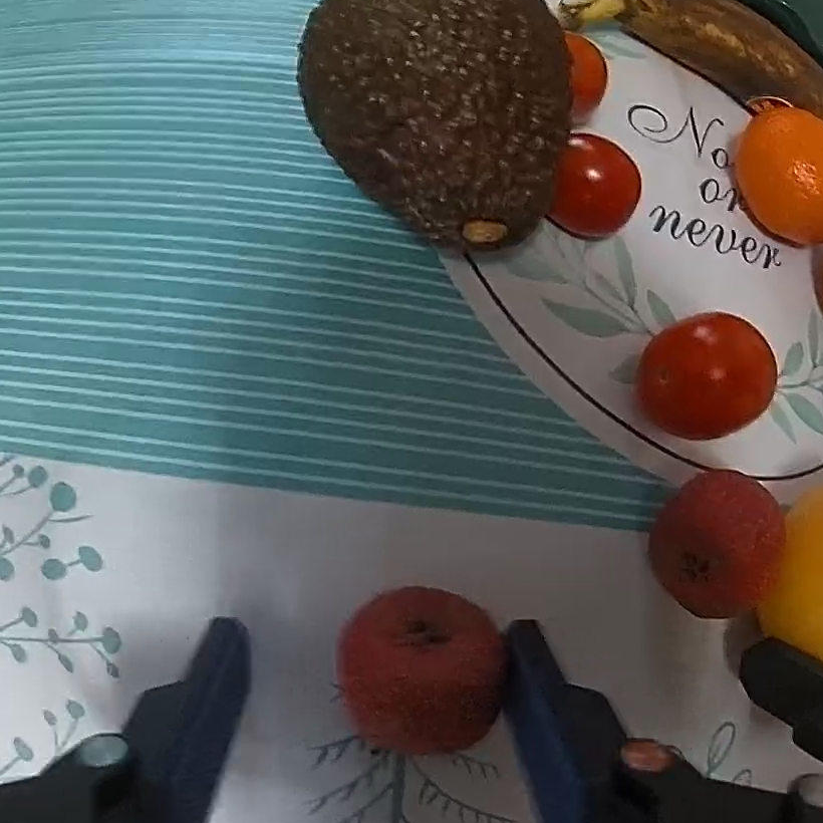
Could you tell me the width of the small red bumpy fruit at column 417, row 653? Best guess: 2.9 centimeters.
